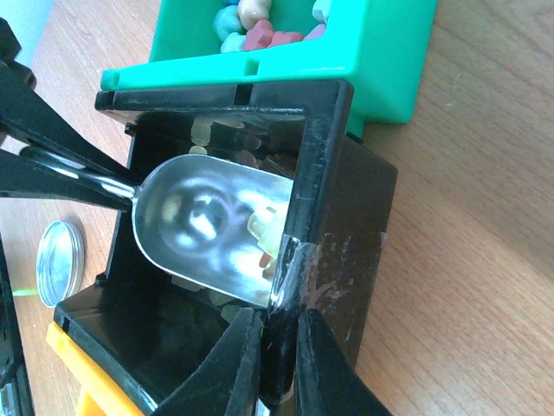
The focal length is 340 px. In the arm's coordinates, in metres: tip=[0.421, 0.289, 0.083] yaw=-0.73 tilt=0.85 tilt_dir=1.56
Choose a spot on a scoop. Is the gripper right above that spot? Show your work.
Scoop: pixel (209, 225)
Going straight down, the gripper lands at: (333, 314)
Error right in the picture ≈ -0.069 m
Error up in the picture ≈ 0.035 m
Picture right, in the arm's axes = (cos(yaw), sin(yaw)) = (cos(-0.73), sin(-0.73)) = (0.745, -0.667)
Picture up, in the arm's axes = (-sin(yaw), cos(yaw)) = (0.667, 0.745)
Move = error right × picture right + error up × picture up = -0.069 × (0.745, -0.667) + 0.035 × (0.667, 0.745) = (-0.028, 0.072) m
Goal = tip + move = (0.421, 0.289) + (-0.028, 0.072) = (0.393, 0.361) m
Distance to move = √((-0.028)² + 0.072²) = 0.077 m
Lined up (within 0.02 m)? 0.077 ≥ 0.02, so no
